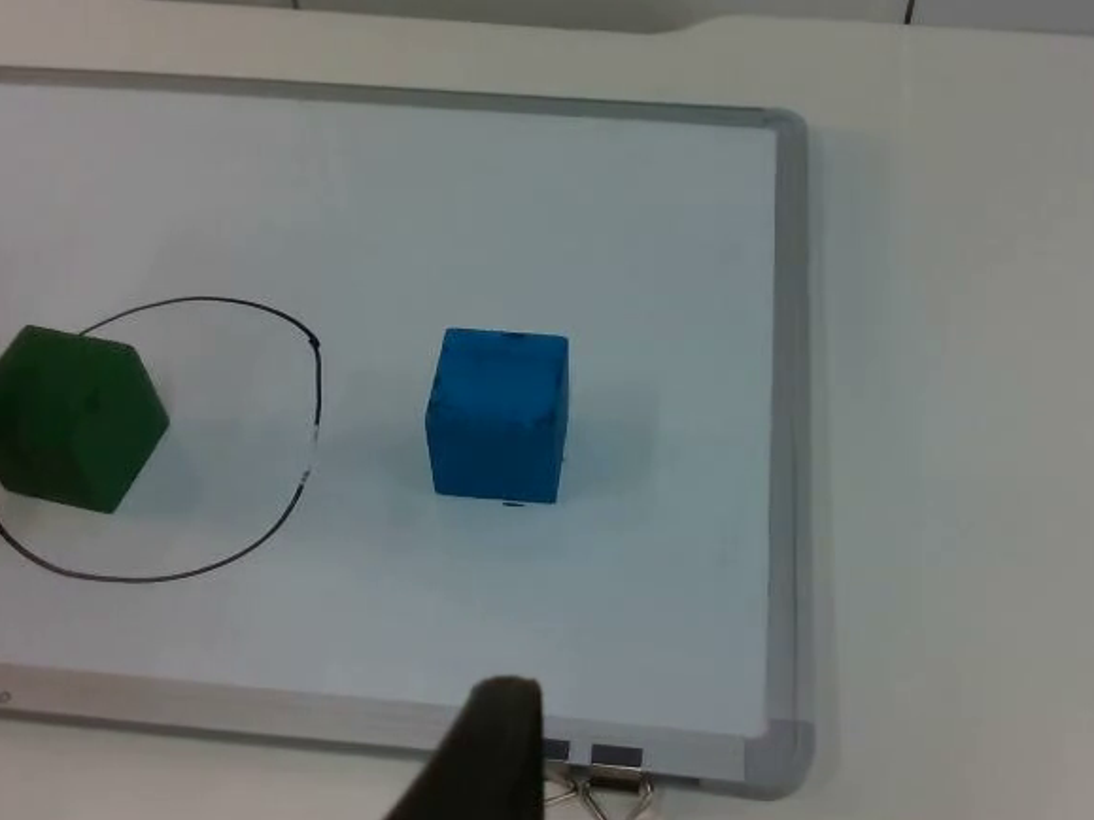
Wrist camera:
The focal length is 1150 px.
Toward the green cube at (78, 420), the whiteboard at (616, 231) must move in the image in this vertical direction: down.
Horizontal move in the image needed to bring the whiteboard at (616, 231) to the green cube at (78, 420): left.
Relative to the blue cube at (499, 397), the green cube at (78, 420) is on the left in the image.
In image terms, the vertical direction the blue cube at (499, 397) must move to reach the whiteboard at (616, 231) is up.
